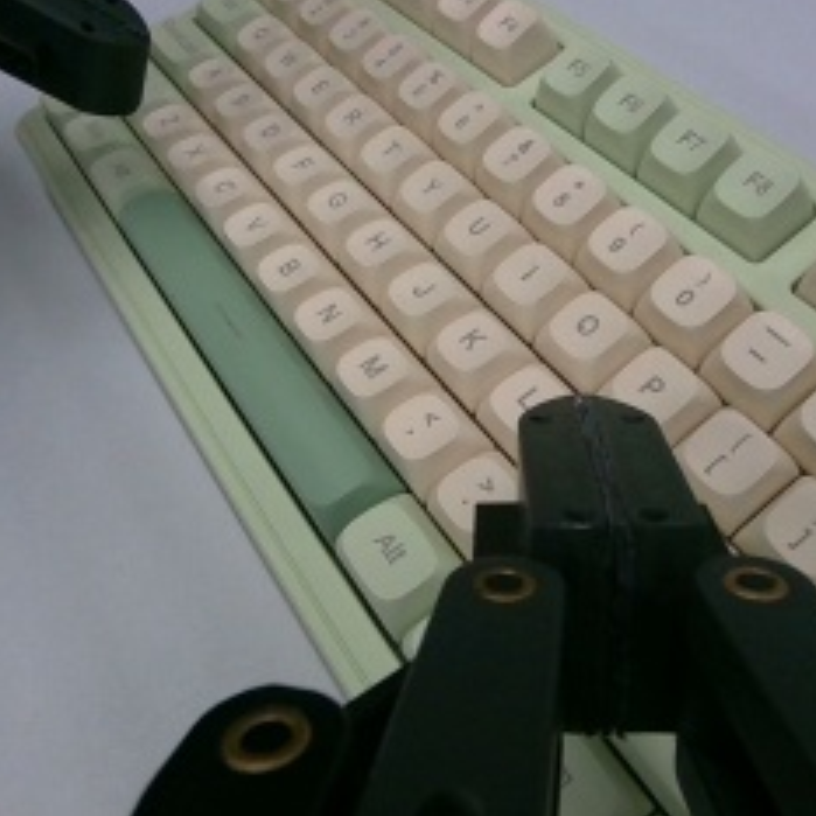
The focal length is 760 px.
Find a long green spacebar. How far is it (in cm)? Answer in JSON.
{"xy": [330, 467], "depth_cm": 14.7}
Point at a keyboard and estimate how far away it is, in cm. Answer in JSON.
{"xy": [425, 225], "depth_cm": 17.7}
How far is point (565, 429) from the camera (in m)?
0.095
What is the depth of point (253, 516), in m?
0.152
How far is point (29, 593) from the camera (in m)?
0.174
